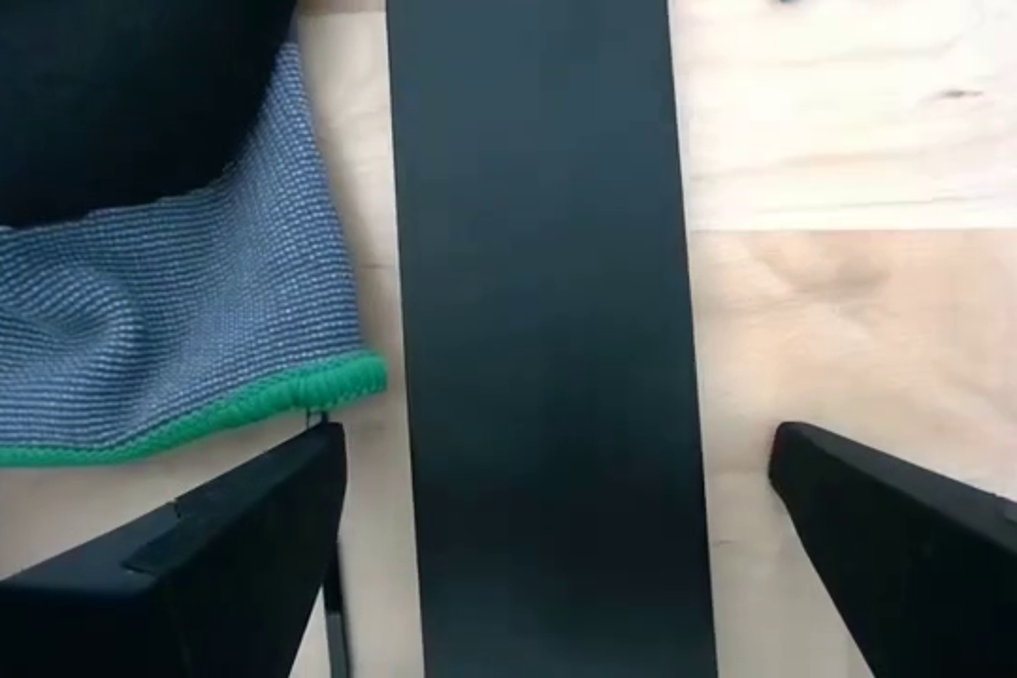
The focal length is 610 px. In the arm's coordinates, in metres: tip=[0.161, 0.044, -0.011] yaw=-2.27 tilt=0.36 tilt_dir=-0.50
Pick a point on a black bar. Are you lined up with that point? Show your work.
Black bar: pixel (556, 434)
Spot straight below the gripper: (569, 451)
Offset right in the picture ≈ -0.003 m
Offset up in the picture ≈ 0.003 m
Picture right, in the arm's axes = (cos(yaw), sin(yaw)) = (cos(-2.27), sin(-2.27)) = (-0.644, -0.765)
Picture up, in the arm's axes = (-sin(yaw), cos(yaw)) = (0.765, -0.644)
Move = offset right × picture right + offset up × picture up = -0.003 × (-0.644, -0.765) + 0.003 × (0.765, -0.644) = (0.004, 0.000) m
Goal = tip + move = (0.161, 0.044) + (0.004, 0.000) = (0.165, 0.044) m
Length of the move = √(0.004² + 0.000²) = 0.004 m
Lined up (within 0.02 m)? 0.004 < 0.02, so yes
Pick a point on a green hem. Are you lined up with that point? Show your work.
Green hem: pixel (317, 387)
Spot straight below the gripper: (569, 451)
Offset right in the picture ≈ -0.042 m
Offset up in the picture ≈ 0.012 m
Picture right, in the arm's axes = (cos(yaw), sin(yaw)) = (cos(-2.27), sin(-2.27)) = (-0.644, -0.765)
Picture up, in the arm's axes = (-sin(yaw), cos(yaw)) = (0.765, -0.644)
Move = offset right × picture right + offset up × picture up = -0.042 × (-0.644, -0.765) + 0.012 × (0.765, -0.644) = (0.036, 0.024) m
Goal = tip + move = (0.161, 0.044) + (0.036, 0.024) = (0.197, 0.068) m
Length of the move = √(0.036² + 0.024²) = 0.043 m
Lined up (within 0.02 m)? 0.043 ≥ 0.02, so no
